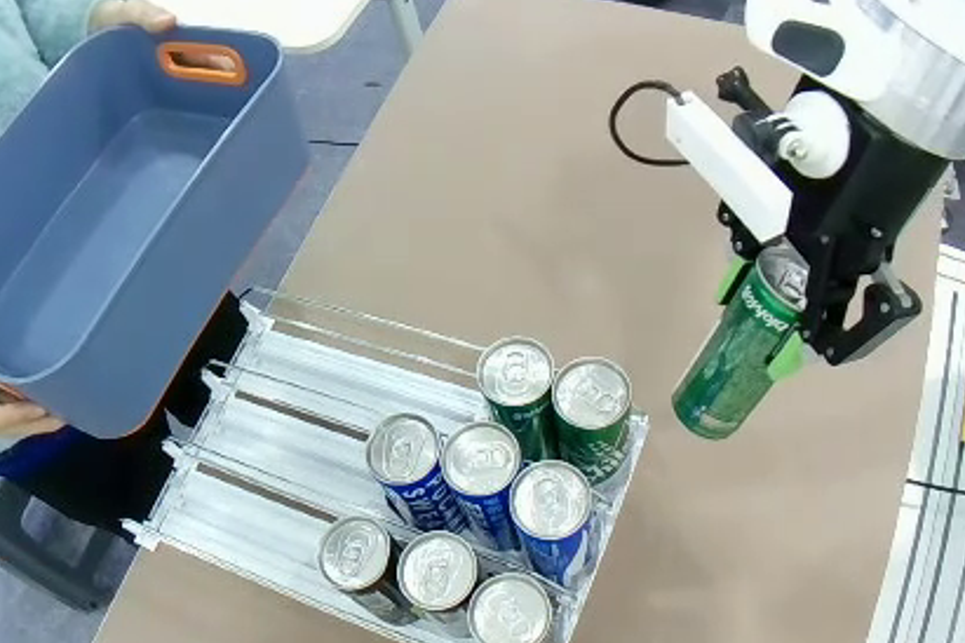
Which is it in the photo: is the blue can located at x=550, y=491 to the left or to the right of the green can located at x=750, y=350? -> Left
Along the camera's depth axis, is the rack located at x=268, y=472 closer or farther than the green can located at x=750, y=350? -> Farther
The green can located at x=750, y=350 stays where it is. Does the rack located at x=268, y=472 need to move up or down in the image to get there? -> Up
